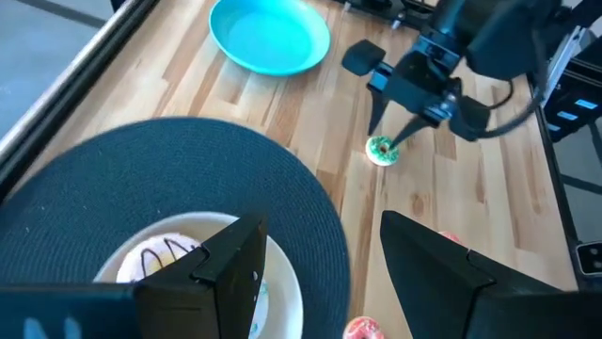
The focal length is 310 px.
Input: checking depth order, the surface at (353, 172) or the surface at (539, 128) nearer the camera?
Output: The surface at (353, 172).
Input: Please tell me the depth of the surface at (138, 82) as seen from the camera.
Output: 42.7 cm.
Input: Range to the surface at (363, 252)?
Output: 38.9 cm.
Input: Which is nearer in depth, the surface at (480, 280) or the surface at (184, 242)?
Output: The surface at (480, 280).
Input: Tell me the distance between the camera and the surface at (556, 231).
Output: 48.2 cm.
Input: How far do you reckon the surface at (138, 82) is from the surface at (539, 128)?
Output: 72.0 cm.
